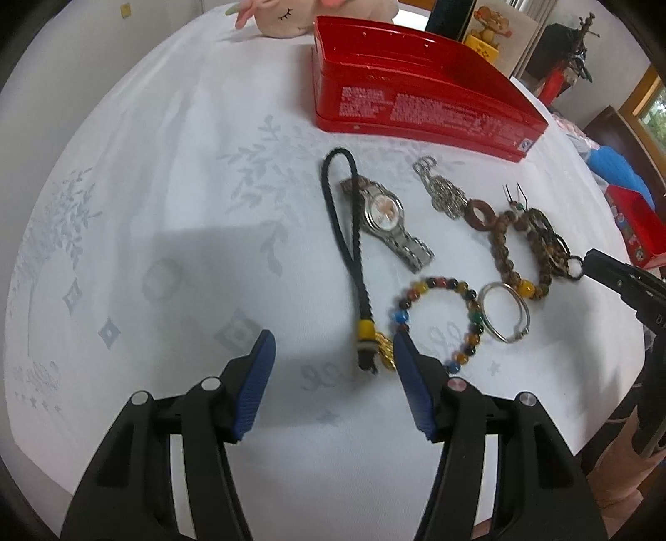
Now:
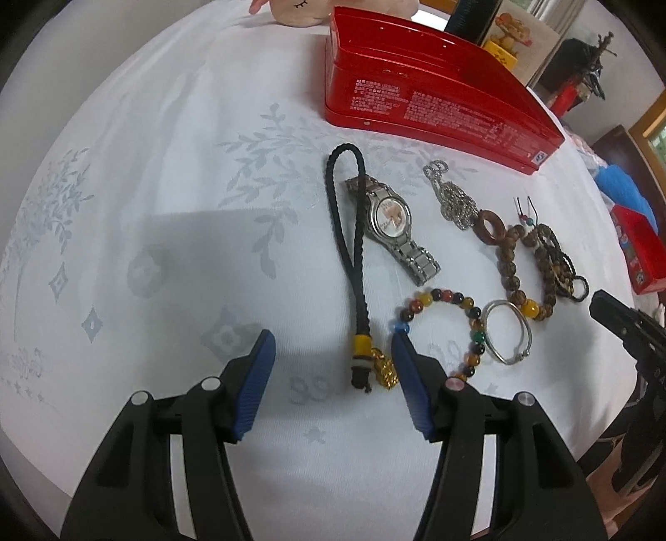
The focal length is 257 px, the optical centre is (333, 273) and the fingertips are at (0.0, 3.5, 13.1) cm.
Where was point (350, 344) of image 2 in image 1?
[355, 333]
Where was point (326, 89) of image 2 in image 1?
[315, 98]
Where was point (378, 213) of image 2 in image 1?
[372, 209]
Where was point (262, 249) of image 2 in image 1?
[268, 250]
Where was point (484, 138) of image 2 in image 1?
[469, 131]
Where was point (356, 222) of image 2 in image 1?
[352, 219]
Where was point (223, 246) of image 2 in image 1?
[232, 250]
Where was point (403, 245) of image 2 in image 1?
[398, 237]
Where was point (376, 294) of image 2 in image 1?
[376, 284]
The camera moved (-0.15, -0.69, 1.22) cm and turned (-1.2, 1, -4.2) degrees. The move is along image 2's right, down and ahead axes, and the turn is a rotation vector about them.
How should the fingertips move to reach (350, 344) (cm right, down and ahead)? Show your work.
In image 1: (355, 333)
Lens distortion: too large to triangulate
Depth: about 13.0 cm
Right of the camera = (x - centre x) * depth / focal length = (350 - 333) * 13.0 / 257 = 0.9 cm
Down from the camera = (y - centre y) * depth / focal length = (344 - 273) * 13.0 / 257 = 3.6 cm
Offset = (right, down, depth) - fingertips = (0.9, 3.6, 13.0) - (0.0, 3.5, 13.1) = (0.9, 0.1, -0.1) cm
Would closing now pinch that exact spot? yes
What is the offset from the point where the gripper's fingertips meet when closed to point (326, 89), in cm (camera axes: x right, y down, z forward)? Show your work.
In image 1: (315, 98)
Lens distortion: too large to triangulate
Depth: about 17.9 cm
Right of the camera: about -0.7 cm
Down from the camera: about -15.9 cm
Offset = (right, down, depth) - fingertips = (-0.7, -15.9, 17.9) - (0.0, 3.5, 13.1) = (-0.7, -19.4, 4.8) cm
Would closing now pinch that exact spot? no
